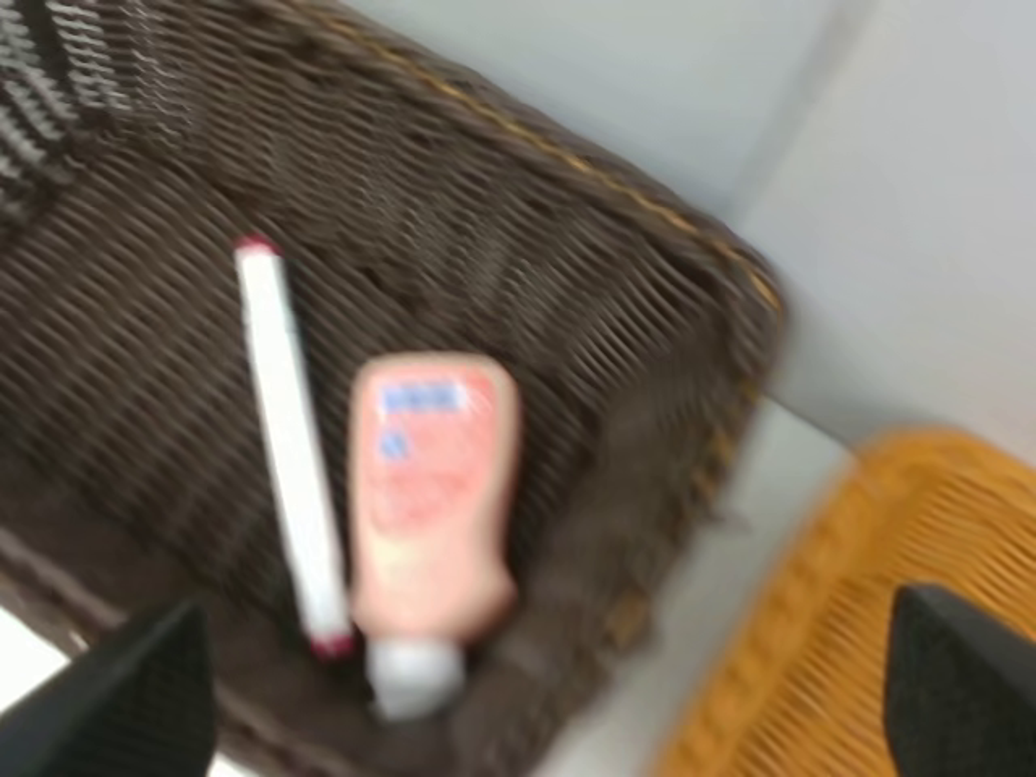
Based on the photo, the length of the pink plastic bottle is estimated at 110 mm.
Edge to edge, the pink plastic bottle spans 49 mm.
As the crow flies, the pink plastic bottle located at column 429, row 488 to the slim white-pink marker located at column 293, row 455 is 56 mm.
From where the picture was taken, the slim white-pink marker is about 331 mm away.
